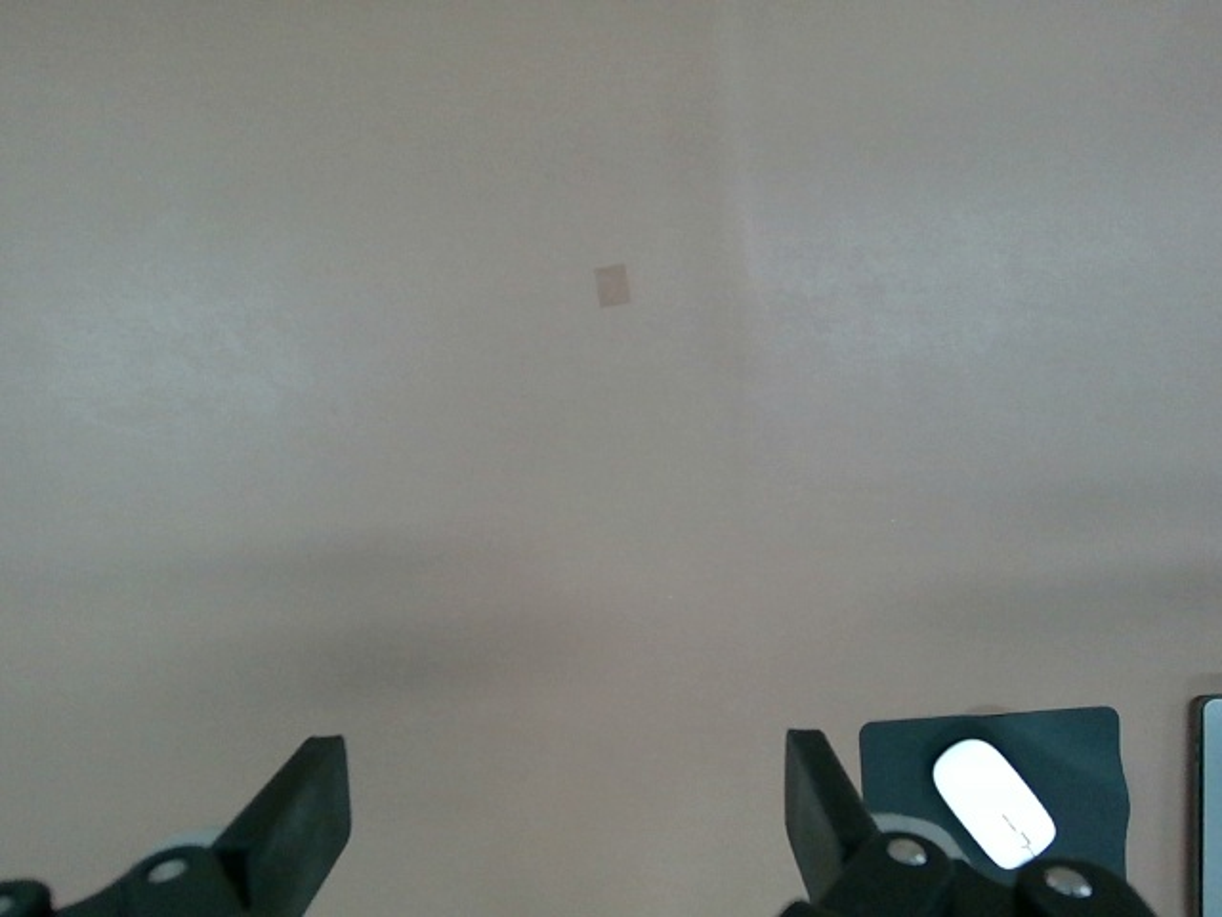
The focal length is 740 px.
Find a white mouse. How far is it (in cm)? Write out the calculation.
Pixel: (993, 799)
Opposite edges: (962, 826), (1022, 778)
Span in the image = √((1022 − 962)² + (826 − 778)²) = 77 px
True span ≈ 5.9 cm
Distance = focal length × true span / span in the image = 740 × 5.9 / 77 = 56.7 cm
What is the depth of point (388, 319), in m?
0.565
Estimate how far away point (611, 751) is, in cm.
59.1
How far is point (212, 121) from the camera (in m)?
0.553
